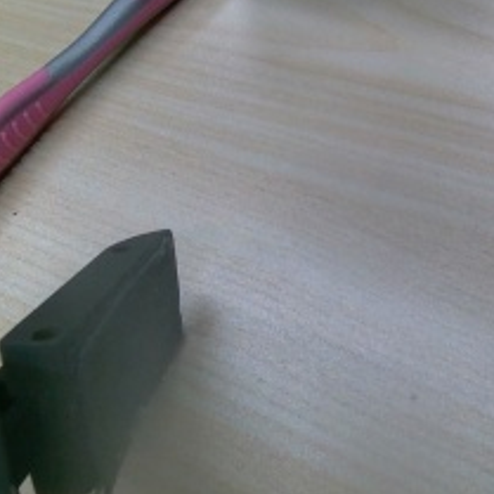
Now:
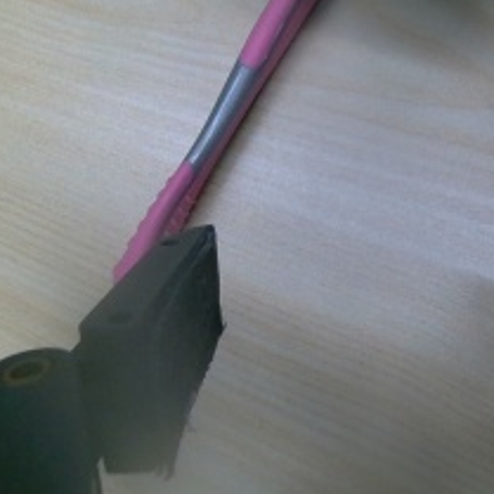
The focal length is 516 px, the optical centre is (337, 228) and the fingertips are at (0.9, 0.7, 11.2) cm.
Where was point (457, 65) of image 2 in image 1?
[346, 17]
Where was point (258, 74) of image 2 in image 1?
[145, 4]
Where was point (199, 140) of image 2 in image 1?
[67, 50]
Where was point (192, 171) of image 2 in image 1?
[50, 78]
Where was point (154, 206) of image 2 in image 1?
out of view
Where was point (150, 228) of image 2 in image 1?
out of view
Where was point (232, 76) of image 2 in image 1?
[116, 2]
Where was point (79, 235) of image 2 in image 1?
out of view
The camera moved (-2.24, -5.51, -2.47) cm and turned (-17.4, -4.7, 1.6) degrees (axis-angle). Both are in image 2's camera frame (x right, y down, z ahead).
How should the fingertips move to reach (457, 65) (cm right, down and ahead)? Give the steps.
Match in image 1: (346, 17)
Lens distortion: small
Corrected for the turn = (346, 17) rotated by (17.4, 4.7, -1.6) degrees = (385, -202)
Disparity in y = -202 - 65 = -267 px
Pixels from centre = -202 - 228 = -430 px
Depth = (focal length * move down - pixels from centre * move ahead) / disparity = (516 * (-5.51) - (-430) * (-2.47)) / (-267) = (-2843.16 - 1062.1) / (-267) = -3905.26 / (-267) = 14.6 cm
Right of the camera = (x - centre x) * depth / focal length = (457 - 337) * 14.6 / 516 = 3.4 cm
Down from the camera = (y - centre y) * depth / focal length = (65 - 228) * 14.6 / 516 = -4.6 cm
From the fingertips = (right, down, depth) - fingertips = (3.4, -4.6, 14.6) - (0.9, 0.7, 11.2) = (2.5, -5.3, 3.4) cm
Between the fingers? no
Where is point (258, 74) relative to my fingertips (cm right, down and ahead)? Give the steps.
Match in image 1: (145, 4)
Lens distortion: small
Corrected for the turn = (145, 4) rotated by (17.4, 4.7, -1.6) degrees = (149, -200)
Disparity in y = -200 - 74 = -274 px
Pixels from centre = -200 - 228 = -428 px
Depth = (focal length * move down - pixels from centre * move ahead) / disparity = (516 * (-5.51) - (-428) * (-2.47)) / (-274) = (-2843.16 - 1057.16) / (-274) = -3900.32 / (-274) = 14.2 cm
Right of the camera = (x - centre x) * depth / focal length = (258 - 337) * 14.2 / 516 = -2.2 cm
Down from the camera = (y - centre y) * depth / focal length = (74 - 228) * 14.2 / 516 = -4.2 cm
From the fingertips = (right, down, depth) - fingertips = (-2.2, -4.2, 14.2) - (0.9, 0.7, 11.2) = (-3.1, -4.9, 3.0) cm
Between the fingers? no
